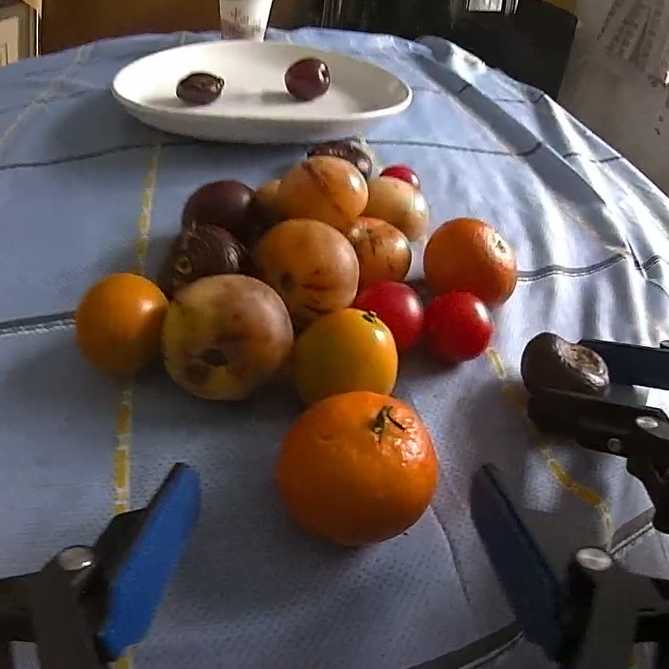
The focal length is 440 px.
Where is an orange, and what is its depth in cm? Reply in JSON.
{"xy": [358, 469], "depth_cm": 10.8}
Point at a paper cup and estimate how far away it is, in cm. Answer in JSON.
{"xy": [246, 12], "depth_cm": 41.6}
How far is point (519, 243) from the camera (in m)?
0.265
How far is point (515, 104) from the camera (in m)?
0.480
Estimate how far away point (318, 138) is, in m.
0.275
